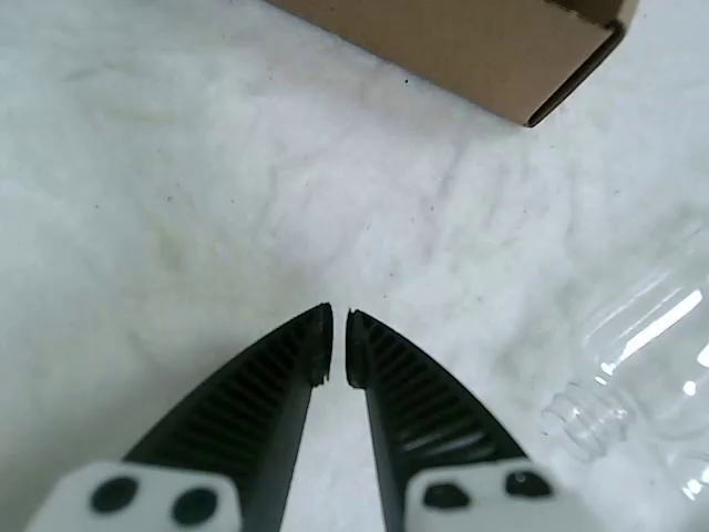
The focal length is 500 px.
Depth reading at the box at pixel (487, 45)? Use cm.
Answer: Roughly 15.8 cm.
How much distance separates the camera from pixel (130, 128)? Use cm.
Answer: Roughly 17.4 cm.
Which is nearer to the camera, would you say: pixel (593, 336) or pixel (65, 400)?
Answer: Pixel (65, 400).
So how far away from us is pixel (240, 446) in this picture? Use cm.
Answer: Roughly 8.9 cm.
